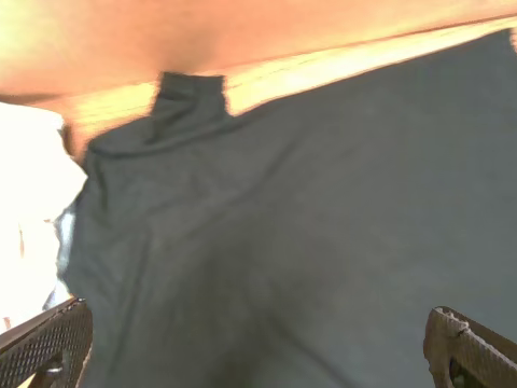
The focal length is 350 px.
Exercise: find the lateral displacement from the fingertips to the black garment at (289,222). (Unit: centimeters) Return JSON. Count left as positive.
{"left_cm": -3.4}
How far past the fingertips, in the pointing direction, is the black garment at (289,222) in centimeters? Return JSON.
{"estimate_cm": 29.7}
